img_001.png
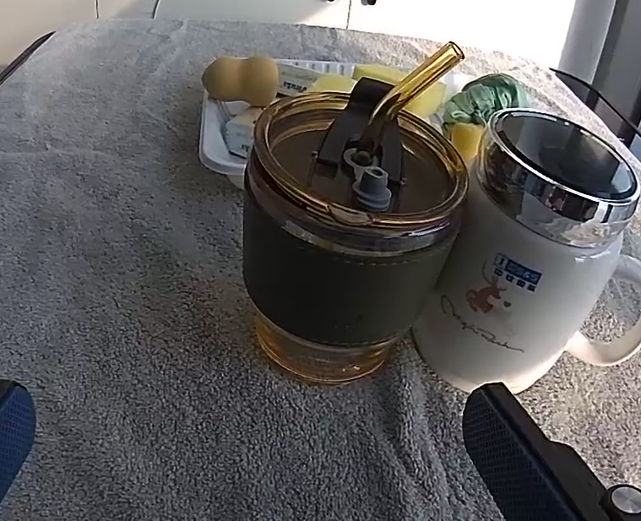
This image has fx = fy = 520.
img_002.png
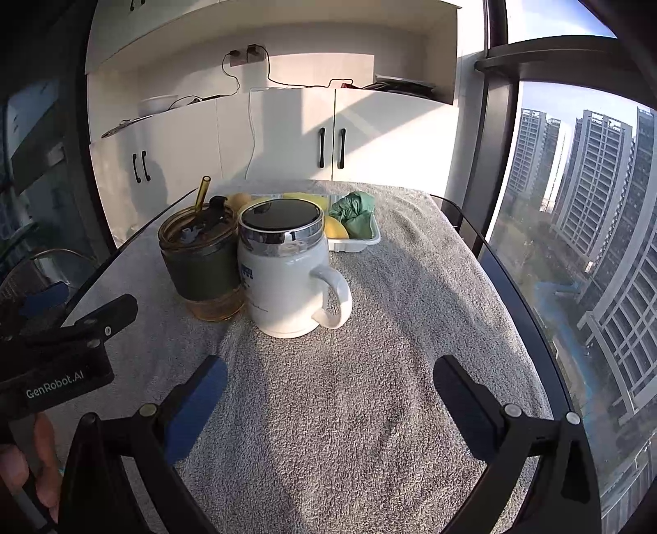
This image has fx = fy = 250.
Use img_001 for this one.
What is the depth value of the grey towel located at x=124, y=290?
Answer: 10 in.
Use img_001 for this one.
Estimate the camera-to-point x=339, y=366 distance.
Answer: 9 in.
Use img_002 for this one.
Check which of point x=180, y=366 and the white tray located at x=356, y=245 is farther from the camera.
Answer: The white tray located at x=356, y=245.
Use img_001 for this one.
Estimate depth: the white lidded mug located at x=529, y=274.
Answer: 8 in.
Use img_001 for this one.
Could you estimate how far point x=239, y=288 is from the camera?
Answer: 11 in.
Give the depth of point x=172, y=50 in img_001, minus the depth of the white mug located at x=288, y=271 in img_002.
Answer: 13 in.
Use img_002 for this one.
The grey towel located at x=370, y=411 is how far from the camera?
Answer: 8 in.
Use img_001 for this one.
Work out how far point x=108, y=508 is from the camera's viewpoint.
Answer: 7 in.
